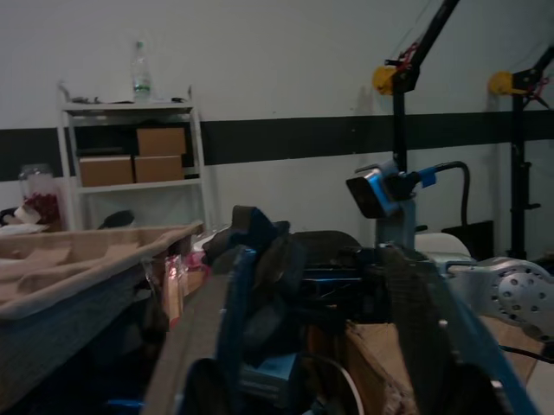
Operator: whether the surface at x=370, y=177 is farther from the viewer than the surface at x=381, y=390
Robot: Yes.
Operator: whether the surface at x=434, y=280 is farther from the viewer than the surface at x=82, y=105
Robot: No.
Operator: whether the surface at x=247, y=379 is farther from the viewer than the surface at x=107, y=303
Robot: No.
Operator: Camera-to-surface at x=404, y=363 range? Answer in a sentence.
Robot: The surface at x=404, y=363 appears at a camera distance of 8.9 centimetres.
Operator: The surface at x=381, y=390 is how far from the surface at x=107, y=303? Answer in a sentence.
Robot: The straight-line distance between the surface at x=107, y=303 and the surface at x=381, y=390 is 19.3 centimetres.
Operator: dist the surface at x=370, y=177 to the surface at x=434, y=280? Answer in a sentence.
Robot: The estimated distance from the surface at x=434, y=280 to the surface at x=370, y=177 is 21.7 centimetres.
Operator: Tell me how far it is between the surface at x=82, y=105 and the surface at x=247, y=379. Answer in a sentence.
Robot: The vector from the surface at x=82, y=105 to the surface at x=247, y=379 has a length of 149.2 centimetres.
